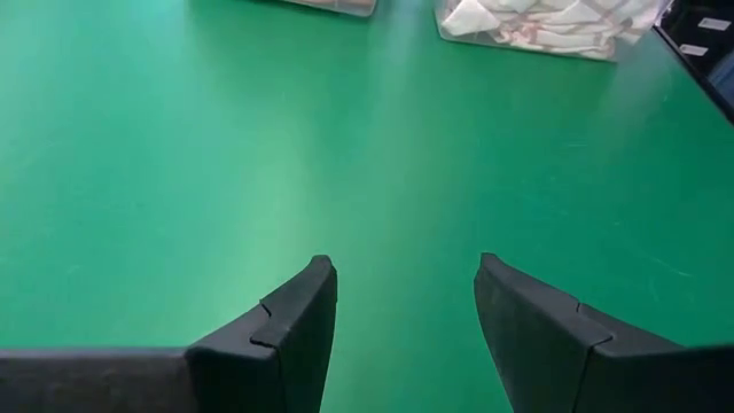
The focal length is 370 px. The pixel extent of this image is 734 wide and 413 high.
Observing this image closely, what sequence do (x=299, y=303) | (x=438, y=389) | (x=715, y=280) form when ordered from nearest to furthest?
(x=299, y=303) < (x=438, y=389) < (x=715, y=280)

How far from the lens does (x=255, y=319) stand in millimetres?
67

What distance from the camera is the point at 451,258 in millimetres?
223

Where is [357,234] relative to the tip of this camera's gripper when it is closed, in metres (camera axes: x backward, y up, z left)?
(-0.117, 0.005, 0.018)

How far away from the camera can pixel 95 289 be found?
18.6cm

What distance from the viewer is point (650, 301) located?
0.221 metres

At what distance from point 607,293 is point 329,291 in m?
0.202

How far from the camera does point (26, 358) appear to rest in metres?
0.035

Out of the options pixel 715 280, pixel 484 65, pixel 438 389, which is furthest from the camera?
pixel 484 65

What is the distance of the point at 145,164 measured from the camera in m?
0.241

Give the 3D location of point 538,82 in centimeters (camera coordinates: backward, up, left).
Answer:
(-36.9, 12.9, -16.8)

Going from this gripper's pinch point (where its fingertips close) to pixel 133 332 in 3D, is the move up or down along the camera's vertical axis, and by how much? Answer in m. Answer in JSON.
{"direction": "down", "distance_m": 0.039}

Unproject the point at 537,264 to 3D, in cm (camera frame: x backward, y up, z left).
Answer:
(-22.7, -3.3, -10.3)

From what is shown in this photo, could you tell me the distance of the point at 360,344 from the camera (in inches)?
7.26

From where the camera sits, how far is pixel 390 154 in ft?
0.903

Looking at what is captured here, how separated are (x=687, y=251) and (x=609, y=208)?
0.178 feet

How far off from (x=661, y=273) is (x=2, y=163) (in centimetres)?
41.9

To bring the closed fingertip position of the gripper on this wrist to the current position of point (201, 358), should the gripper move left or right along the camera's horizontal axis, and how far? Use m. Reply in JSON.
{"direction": "left", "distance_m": 0.027}

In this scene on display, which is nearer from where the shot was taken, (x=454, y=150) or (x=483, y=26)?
(x=454, y=150)

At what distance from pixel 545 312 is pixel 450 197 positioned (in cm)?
18.7

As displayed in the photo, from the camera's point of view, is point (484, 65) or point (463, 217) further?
point (484, 65)

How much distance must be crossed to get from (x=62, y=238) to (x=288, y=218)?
0.122 metres

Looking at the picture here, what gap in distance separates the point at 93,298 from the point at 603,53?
0.501 meters

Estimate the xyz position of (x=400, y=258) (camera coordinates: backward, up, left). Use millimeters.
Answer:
(-219, -28, -18)

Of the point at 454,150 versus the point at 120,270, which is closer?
the point at 120,270

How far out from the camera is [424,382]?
0.176 m

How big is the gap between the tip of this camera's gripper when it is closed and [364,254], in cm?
10.9
